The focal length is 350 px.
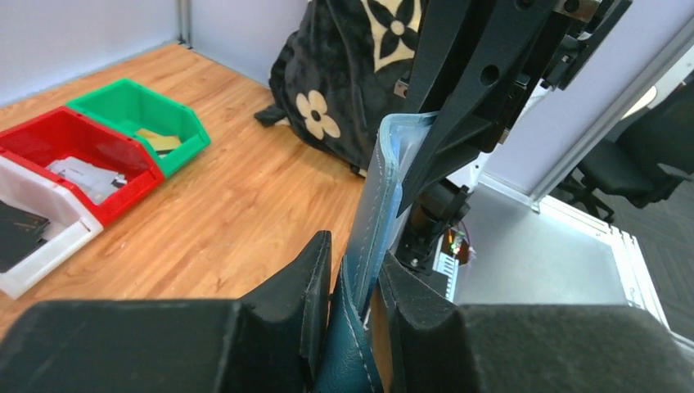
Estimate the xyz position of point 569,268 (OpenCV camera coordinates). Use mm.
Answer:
(467, 147, 757)

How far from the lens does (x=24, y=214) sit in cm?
46.9

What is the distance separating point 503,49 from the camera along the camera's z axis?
15.7 cm

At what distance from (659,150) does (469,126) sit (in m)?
2.54

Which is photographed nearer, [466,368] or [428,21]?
[466,368]

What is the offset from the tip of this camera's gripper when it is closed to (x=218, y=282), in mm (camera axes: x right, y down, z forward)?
(-192, 99, 353)

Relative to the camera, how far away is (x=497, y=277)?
67.4 centimetres

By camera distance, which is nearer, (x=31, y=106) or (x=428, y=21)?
(x=428, y=21)

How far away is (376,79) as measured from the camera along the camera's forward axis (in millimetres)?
608

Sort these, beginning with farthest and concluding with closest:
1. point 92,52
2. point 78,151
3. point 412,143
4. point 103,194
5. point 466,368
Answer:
1. point 92,52
2. point 78,151
3. point 103,194
4. point 412,143
5. point 466,368

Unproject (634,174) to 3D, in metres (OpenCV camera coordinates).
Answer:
(1.686, -0.152, 2.091)

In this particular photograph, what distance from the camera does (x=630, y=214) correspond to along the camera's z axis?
274.7 cm

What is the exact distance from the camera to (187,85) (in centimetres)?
79.3

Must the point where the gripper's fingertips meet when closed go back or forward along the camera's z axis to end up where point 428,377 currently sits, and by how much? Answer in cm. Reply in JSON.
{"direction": "back", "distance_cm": 10.8}

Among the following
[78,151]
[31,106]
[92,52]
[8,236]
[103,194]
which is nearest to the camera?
[8,236]

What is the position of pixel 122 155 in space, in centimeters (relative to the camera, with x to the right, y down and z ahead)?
(-36.2, -7.1, 54.8)

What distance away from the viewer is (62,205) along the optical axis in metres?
0.46

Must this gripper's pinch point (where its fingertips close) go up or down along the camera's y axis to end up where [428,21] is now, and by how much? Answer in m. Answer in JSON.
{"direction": "up", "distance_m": 0.105}

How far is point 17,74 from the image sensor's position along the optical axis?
622mm

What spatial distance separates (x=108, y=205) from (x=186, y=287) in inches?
6.16

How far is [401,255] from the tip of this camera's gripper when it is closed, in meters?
0.50

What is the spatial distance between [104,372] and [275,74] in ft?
2.69

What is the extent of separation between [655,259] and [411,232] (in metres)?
2.66

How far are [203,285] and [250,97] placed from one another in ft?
1.64

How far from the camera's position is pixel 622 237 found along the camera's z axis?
89.9cm

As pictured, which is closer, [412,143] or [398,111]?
[412,143]

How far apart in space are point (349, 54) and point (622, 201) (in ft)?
10.36
